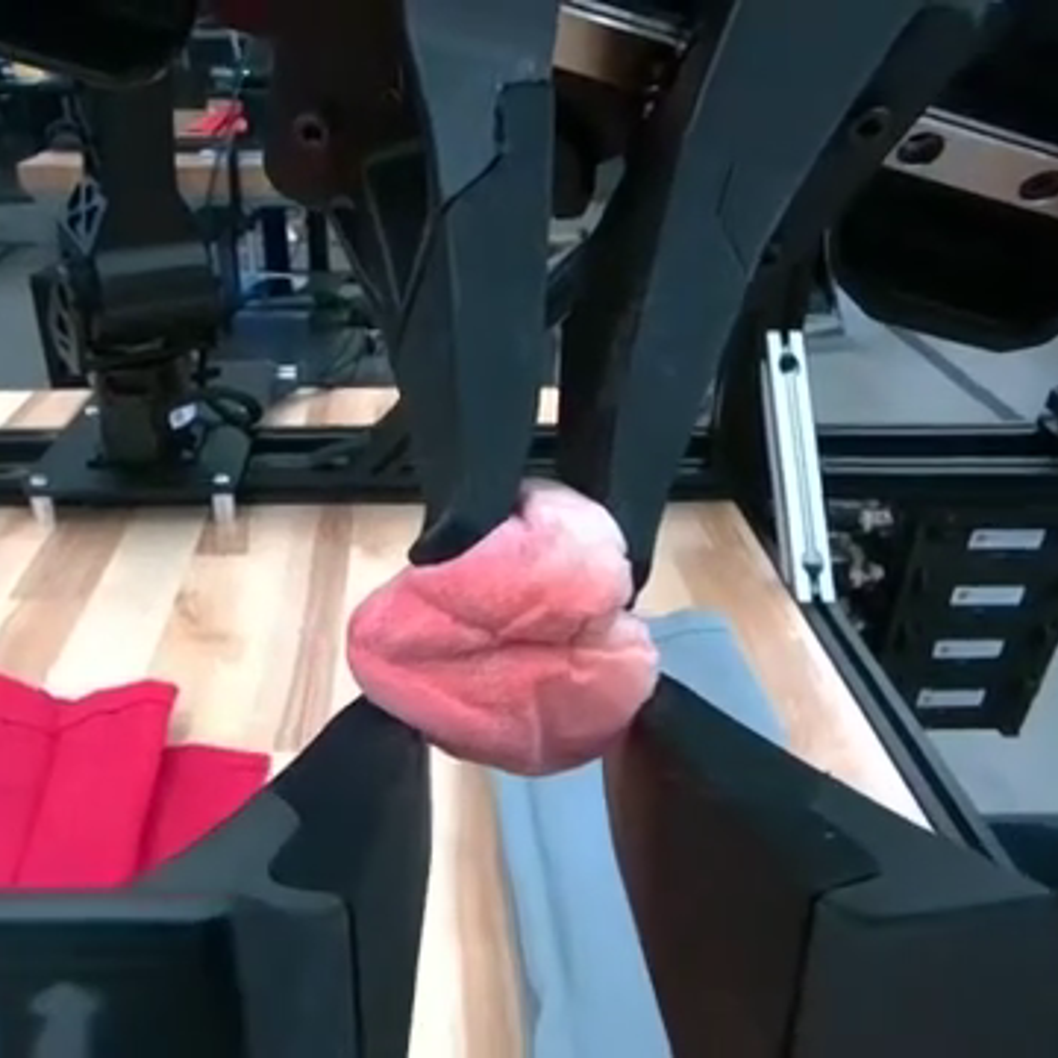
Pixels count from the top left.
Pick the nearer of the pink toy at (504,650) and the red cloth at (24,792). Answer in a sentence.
Comparing the pink toy at (504,650) with the red cloth at (24,792), the nearer to the camera is the pink toy.
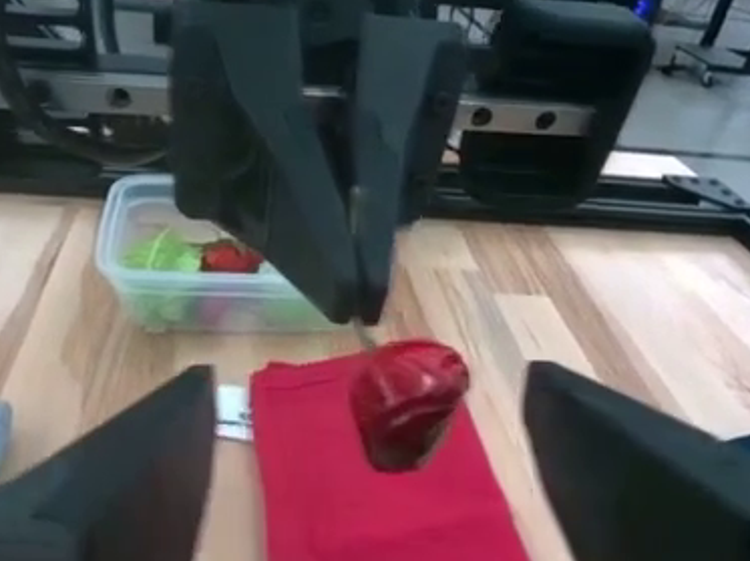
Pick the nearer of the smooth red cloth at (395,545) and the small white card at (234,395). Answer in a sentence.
Comparing the smooth red cloth at (395,545) with the small white card at (234,395), the nearer to the camera is the smooth red cloth.
